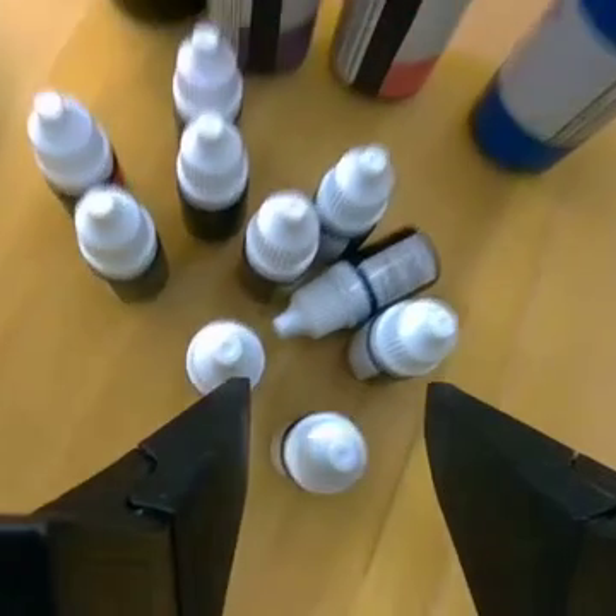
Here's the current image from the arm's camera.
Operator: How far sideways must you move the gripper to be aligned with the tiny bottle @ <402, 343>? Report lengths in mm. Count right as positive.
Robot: +13
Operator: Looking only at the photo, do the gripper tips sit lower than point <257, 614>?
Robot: no
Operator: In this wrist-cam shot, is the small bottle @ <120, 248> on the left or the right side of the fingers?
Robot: left
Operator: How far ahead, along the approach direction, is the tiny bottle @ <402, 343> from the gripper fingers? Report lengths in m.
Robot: 0.018
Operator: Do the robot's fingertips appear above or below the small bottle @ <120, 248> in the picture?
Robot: below
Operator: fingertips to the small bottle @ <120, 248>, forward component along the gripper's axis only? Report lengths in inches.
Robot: 0.9
